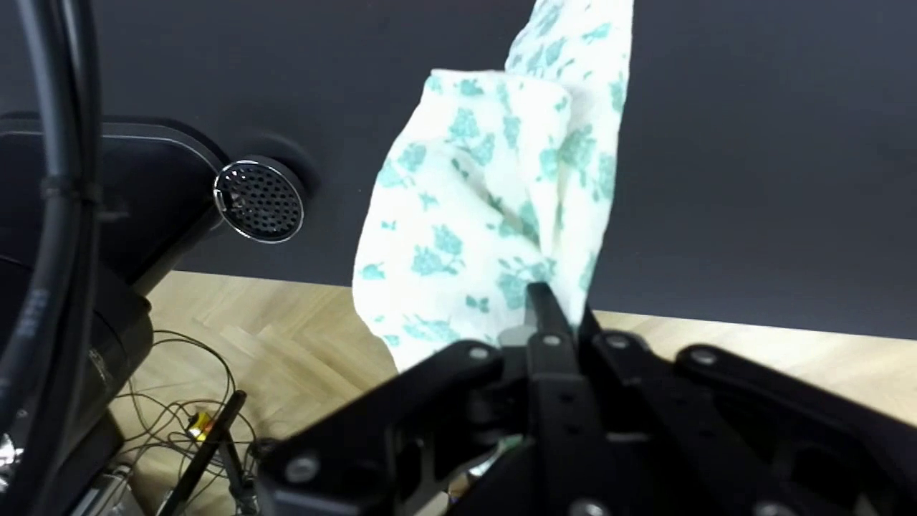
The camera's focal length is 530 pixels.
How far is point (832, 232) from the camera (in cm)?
50.2
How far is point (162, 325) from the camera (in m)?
1.759
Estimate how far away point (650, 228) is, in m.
0.521
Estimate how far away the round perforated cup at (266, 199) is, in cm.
54.8
